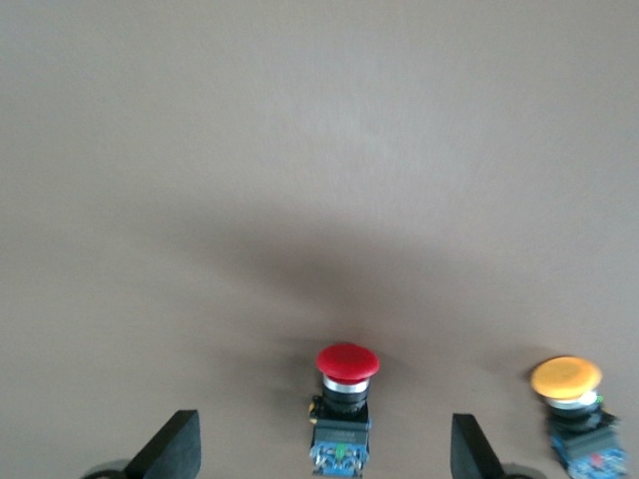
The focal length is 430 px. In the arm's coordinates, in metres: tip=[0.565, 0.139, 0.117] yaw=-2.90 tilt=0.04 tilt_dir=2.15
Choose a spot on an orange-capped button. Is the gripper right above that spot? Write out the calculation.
Orange-capped button: at (566, 379)
Where the gripper would land: (337, 332)
Error right in the picture ≈ 0.143 m
Error up in the picture ≈ -0.026 m
Picture right, in the arm's axes = (cos(yaw), sin(yaw)) = (cos(-2.90), sin(-2.90)) = (-0.971, -0.239)
Picture up, in the arm's axes = (-sin(yaw), cos(yaw)) = (0.239, -0.971)
Move = error right × picture right + error up × picture up = 0.143 × (-0.971, -0.239) + (-0.026) × (0.239, -0.971) = (-0.145, -0.009) m
Target = tip + move = (0.565, 0.139) + (-0.145, -0.009) = (0.420, 0.130) m
Length of the move = √((-0.145)² + (-0.009)²) = 0.145 m
Lined up (within 0.02 m)? 0.145 ≥ 0.02, so no
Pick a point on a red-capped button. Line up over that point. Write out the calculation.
Red-capped button: at (346, 360)
Where the gripper would land: (337, 332)
Error right in the picture ≈ 0.006 m
Error up in the picture ≈ -0.012 m
Picture right, in the arm's axes = (cos(yaw), sin(yaw)) = (cos(-2.90), sin(-2.90)) = (-0.971, -0.239)
Picture up, in the arm's axes = (-sin(yaw), cos(yaw)) = (0.239, -0.971)
Move = error right × picture right + error up × picture up = 0.006 × (-0.971, -0.239) + (-0.012) × (0.239, -0.971) = (-0.009, 0.010) m
Target = tip + move = (0.565, 0.139) + (-0.009, 0.010) = (0.556, 0.149) m
Length of the move = √((-0.009)² + 0.010²) = 0.013 m
Lined up already (within 0.02 m)? 0.013 < 0.02, so yes
